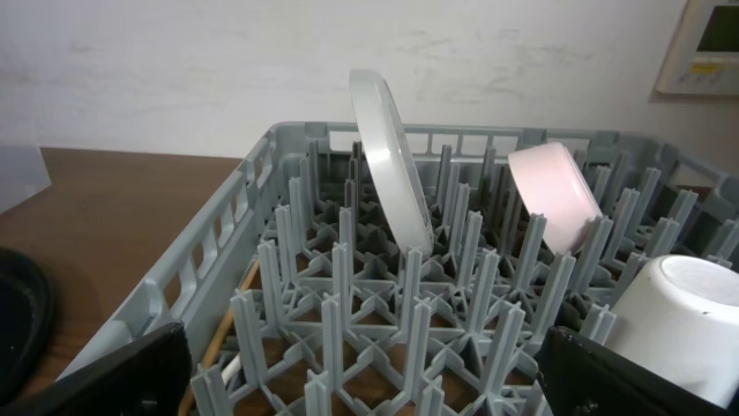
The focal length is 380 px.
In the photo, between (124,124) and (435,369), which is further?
(124,124)

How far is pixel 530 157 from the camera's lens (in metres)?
0.349

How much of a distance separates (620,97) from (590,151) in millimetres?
119

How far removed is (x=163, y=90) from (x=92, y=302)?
392 millimetres

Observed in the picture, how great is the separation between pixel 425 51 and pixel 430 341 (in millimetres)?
415

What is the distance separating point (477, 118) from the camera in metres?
0.574

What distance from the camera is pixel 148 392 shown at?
0.078 m

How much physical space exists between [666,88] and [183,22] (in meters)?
0.707

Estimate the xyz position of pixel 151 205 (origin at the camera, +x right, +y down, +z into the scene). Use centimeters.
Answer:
(-29.2, -0.3, 50.9)

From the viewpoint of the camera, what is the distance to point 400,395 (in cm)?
24.7

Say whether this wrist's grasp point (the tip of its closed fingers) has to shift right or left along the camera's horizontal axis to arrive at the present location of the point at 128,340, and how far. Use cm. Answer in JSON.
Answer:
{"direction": "left", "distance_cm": 12.4}

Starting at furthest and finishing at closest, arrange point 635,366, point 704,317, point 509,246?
point 509,246
point 704,317
point 635,366

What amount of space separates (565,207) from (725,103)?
421mm

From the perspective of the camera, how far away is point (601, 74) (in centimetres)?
52.6

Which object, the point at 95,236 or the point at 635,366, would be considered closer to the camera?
the point at 635,366

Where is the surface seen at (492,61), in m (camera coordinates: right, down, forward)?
(0.181, -0.208, 0.535)

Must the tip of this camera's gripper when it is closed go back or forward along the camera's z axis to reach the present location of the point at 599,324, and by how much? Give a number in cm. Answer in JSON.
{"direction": "forward", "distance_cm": 11.9}

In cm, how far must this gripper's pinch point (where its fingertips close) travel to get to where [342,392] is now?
17.9

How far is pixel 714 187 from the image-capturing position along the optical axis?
1.248 ft

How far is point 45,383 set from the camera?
0.898ft

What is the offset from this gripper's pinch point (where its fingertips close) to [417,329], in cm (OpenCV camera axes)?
(3.1, 3.8, 12.6)

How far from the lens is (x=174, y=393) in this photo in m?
0.088

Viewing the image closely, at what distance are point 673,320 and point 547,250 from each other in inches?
6.12

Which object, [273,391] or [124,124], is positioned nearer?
[273,391]

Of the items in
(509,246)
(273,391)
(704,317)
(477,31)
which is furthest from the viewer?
(477,31)

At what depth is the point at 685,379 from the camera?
0.206 metres

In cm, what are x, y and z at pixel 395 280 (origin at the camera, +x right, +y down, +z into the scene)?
(2.7, 6.8, 34.7)
